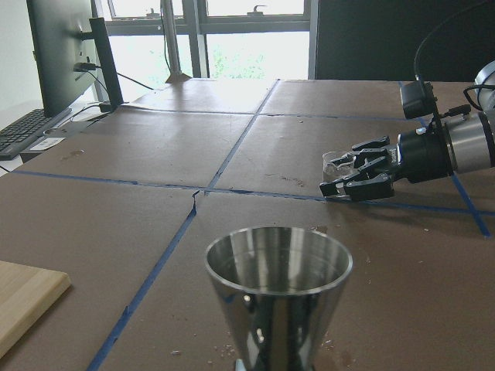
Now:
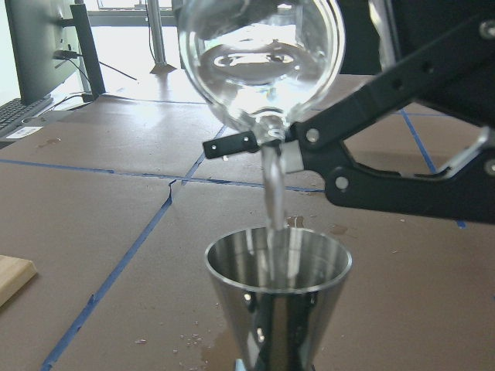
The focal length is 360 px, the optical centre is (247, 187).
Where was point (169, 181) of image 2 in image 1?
[192, 192]
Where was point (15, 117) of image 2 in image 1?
[35, 128]
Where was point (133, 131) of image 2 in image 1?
[153, 141]
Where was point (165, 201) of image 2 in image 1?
[189, 212]
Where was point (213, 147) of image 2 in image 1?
moved
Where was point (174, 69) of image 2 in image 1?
[189, 78]
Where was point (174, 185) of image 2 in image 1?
[197, 196]
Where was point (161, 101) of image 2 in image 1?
[178, 111]
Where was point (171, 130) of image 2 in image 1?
[190, 140]
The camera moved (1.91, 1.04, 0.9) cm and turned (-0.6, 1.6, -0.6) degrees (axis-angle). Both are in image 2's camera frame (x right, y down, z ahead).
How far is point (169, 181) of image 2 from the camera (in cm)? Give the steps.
Same point in image 1: (192, 192)
Lens distortion: small
Without the rotation = (192, 192) rotated by (0.6, -1.6, 0.6) degrees = (182, 188)
Parallax in x = 182 - 169 = 13 px
Pixels from centre = 182 - 247 = -65 px
Depth = (focal length · move right - pixels from centre · move ahead) / parallax = (360 · 1.91 - (-65) · 0.9) / 13 = (687.6 - (-58.5)) / 13 = 746.1 / 13 = 57.4 cm
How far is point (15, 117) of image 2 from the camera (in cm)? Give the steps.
Same point in image 1: (35, 128)
Lens distortion: small
Without the rotation = (35, 128) rotated by (0.6, -1.6, 0.6) degrees = (21, 121)
Parallax in x = 21 - 15 = 6 px, too small to triangulate
Depth ≈ 110.5 cm
